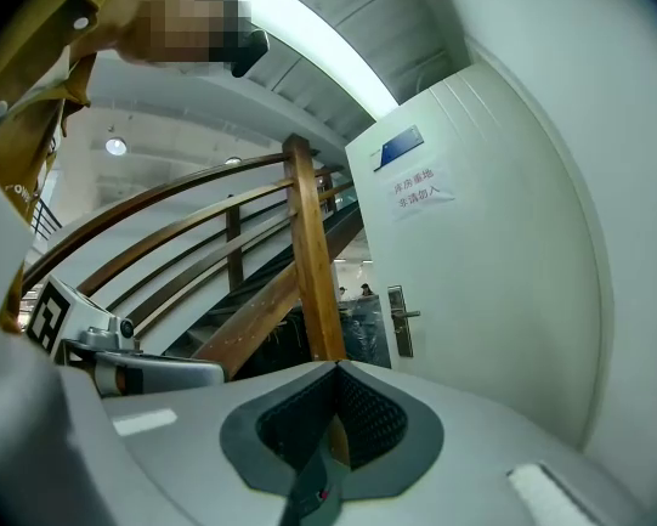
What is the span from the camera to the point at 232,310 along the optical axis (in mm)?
1196

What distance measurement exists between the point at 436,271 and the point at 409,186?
0.385m

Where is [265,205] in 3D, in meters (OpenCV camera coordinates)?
(-0.880, -0.800, 2.469)

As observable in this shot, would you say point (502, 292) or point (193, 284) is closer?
point (502, 292)

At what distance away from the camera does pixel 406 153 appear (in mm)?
739

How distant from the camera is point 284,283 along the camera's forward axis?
40.43 inches

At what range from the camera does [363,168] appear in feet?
3.008

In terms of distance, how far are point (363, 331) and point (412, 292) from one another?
0.813 m

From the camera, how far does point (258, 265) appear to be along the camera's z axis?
2233mm

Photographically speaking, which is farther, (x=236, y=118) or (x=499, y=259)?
(x=236, y=118)

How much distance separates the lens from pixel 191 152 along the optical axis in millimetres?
1676

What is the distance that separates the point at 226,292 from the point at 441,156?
2.194 meters

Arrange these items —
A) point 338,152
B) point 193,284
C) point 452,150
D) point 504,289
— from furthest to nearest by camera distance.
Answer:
1. point 193,284
2. point 338,152
3. point 452,150
4. point 504,289

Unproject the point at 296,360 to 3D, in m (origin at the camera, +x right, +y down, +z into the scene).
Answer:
(-0.258, 0.766, 1.331)

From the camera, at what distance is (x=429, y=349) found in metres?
0.662

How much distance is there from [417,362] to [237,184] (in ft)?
8.993

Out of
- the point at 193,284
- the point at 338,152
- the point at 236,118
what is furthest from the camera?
the point at 193,284

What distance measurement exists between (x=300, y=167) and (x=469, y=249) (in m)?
1.075

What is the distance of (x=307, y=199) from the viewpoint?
1.112 metres

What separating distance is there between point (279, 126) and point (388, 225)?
3.382 feet

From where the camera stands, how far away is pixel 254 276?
5.949 feet

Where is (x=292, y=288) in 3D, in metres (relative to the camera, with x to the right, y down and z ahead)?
(-0.213, 0.147, 1.053)

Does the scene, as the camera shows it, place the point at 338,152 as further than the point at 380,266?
Yes
